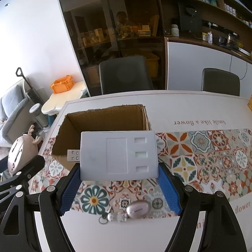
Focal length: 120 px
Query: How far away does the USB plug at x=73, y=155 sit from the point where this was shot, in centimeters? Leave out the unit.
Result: 10.8
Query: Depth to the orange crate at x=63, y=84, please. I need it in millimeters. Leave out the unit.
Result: 1304
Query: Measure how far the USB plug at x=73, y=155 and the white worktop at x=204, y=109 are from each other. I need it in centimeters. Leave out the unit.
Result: 59.3
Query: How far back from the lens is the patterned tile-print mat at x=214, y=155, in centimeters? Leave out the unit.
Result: 32.7
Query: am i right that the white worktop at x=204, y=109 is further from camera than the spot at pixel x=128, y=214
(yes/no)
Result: Yes.
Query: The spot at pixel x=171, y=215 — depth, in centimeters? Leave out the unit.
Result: 23.6
